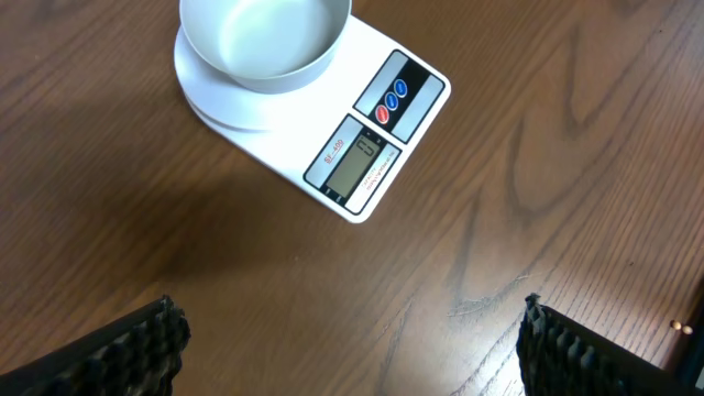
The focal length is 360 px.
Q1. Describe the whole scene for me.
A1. A wrist or gripper camera looks down at a brown wood-grain surface, with two black textured gripper fingers at the bottom corners. Near the top there is a white digital kitchen scale with a white bowl, partly cut off by the frame. A couple of small beige round bits sit near a dark edge at the right.

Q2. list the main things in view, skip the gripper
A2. bowl, digital scale, wooden table, two small beige bits

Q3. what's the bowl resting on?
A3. The bowl is on the round platform of the white scale.

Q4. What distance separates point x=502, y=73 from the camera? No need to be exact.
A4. It's roughly 13 in from the lens.

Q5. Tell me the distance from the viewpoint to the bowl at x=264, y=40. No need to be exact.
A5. Its depth is about 11 in.

